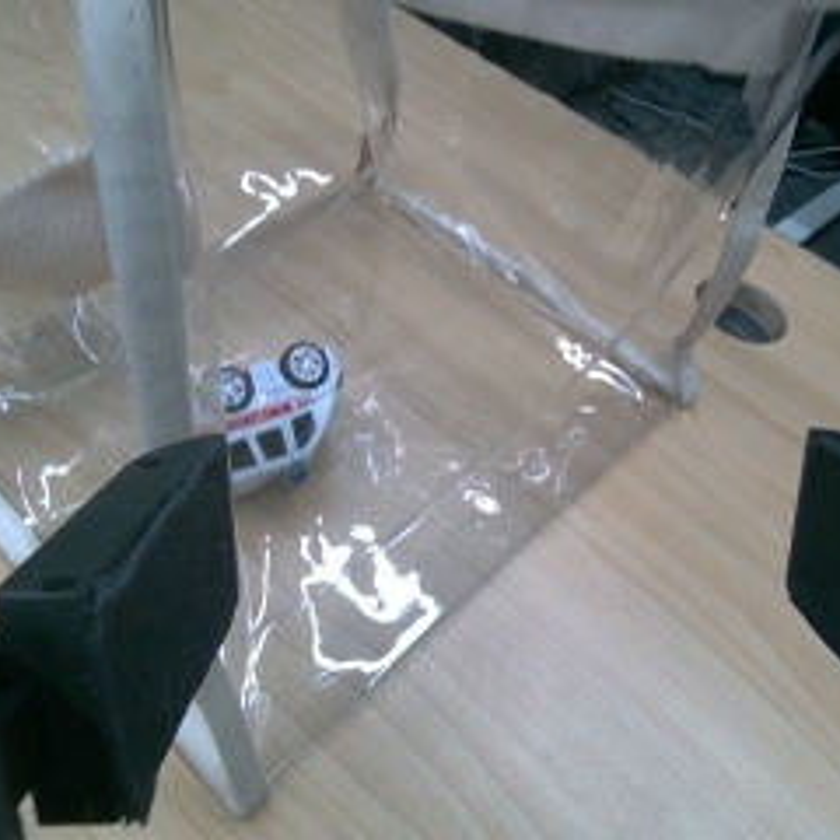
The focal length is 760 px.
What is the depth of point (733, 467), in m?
0.323
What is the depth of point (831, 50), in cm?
23.7
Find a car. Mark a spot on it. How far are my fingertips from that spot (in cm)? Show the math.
Where the fingertips would meet: at (507, 464), depth ≈ 11.2 cm
Car: at (278, 411), depth ≈ 24.9 cm
Ahead = object depth - fingertip depth = 24.9 - 11.2 = 13.7 cm
Right of the fingertips ≈ -6.4 cm
Down from the fingertips ≈ -0.9 cm
Straight-line distance = sqrt(ahead^2 + right^2 + down^2) = sqrt(13.7^2 + (-6.4)^2 + (-0.9)^2) = 15.1 cm
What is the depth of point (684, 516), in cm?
30.1
